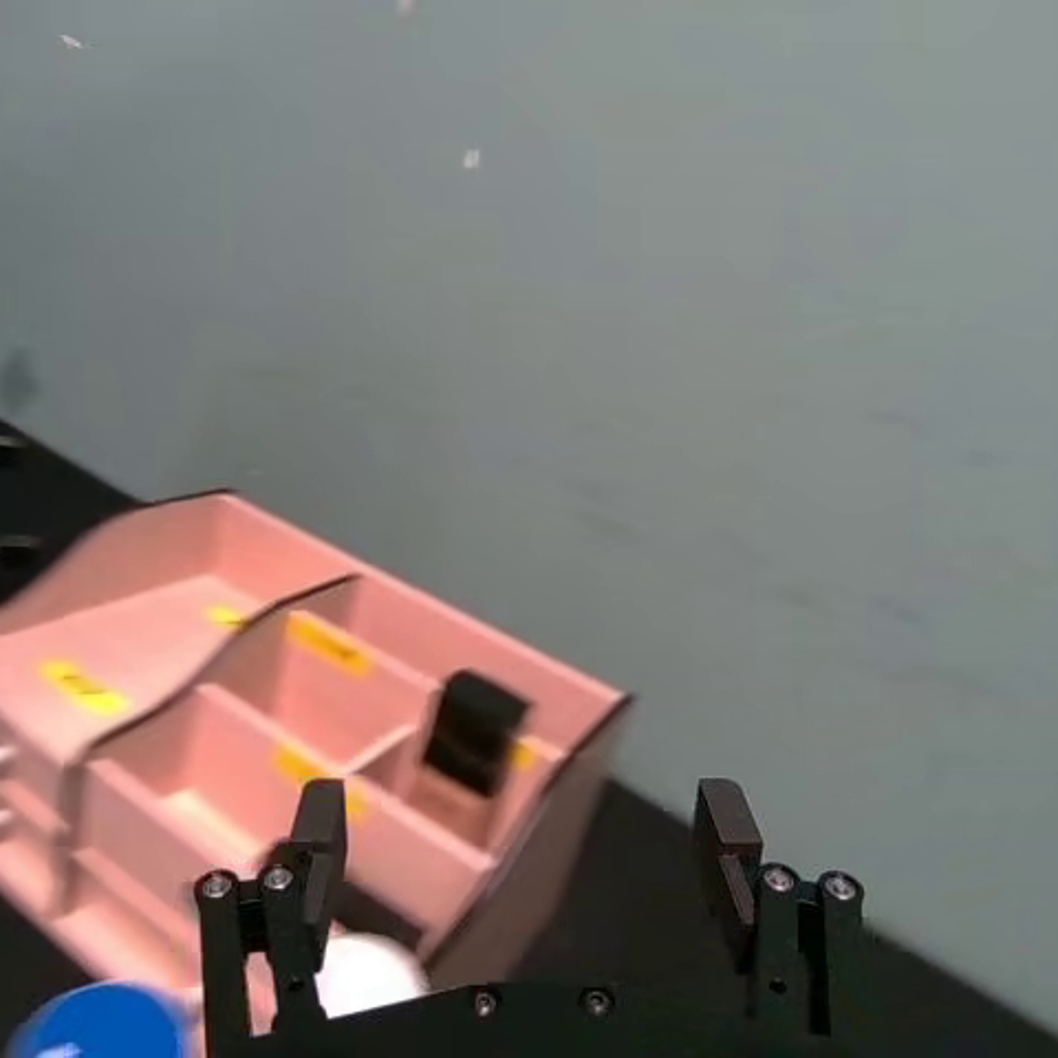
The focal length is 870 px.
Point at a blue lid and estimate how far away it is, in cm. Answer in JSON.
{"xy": [113, 1019], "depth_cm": 29.3}
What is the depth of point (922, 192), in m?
0.447
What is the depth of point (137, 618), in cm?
47.6
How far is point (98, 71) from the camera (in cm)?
75.1
